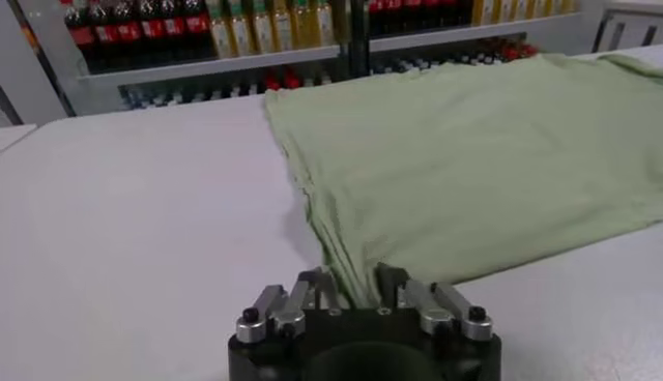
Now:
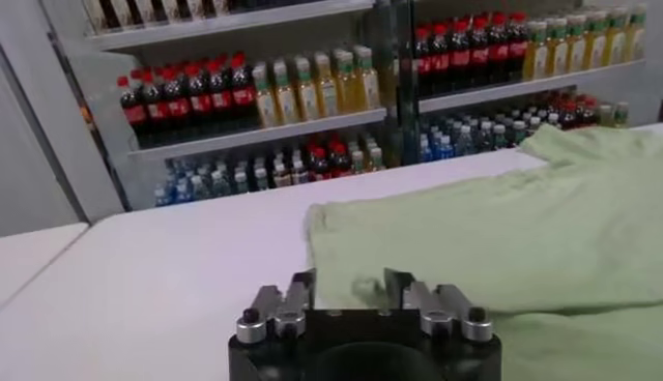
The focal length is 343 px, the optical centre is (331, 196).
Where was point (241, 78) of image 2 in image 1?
[194, 4]
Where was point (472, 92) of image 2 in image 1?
[422, 34]
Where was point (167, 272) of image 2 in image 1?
[111, 158]
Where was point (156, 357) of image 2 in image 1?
[100, 205]
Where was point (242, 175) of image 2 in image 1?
hidden
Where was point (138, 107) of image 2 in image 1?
[85, 28]
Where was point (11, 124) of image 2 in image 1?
out of view
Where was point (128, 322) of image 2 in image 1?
[78, 187]
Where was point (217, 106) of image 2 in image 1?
[169, 32]
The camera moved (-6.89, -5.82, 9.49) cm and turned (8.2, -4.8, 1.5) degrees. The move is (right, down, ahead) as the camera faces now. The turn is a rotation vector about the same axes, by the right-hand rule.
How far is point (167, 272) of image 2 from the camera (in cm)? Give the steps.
Same point in image 1: (111, 158)
Lens distortion: small
Corrected for the turn = (111, 158) rotated by (-8.2, 4.8, -1.5) degrees = (150, 213)
Shift in y = 213 - 272 = -59 px
Pixels from centre = 213 - 196 = 17 px
Depth = (focal length * move down - pixels from centre * move ahead) / shift = (343 * (-5.82) - 17 * 9.49) / (-59) = (-1996.26 - 161.33) / (-59) = -2157.59 / (-59) = 36.6 cm
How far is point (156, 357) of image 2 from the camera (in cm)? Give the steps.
Same point in image 1: (100, 205)
Lens distortion: small
Corrected for the turn = (100, 205) rotated by (-8.2, 4.8, -1.5) degrees = (138, 258)
Shift in y = 258 - 357 = -99 px
Pixels from centre = 258 - 196 = 62 px
Depth = (focal length * move down - pixels from centre * move ahead) / shift = (343 * (-5.82) - 62 * 9.49) / (-99) = (-1996.26 - 588.38) / (-99) = -2584.64 / (-99) = 26.1 cm
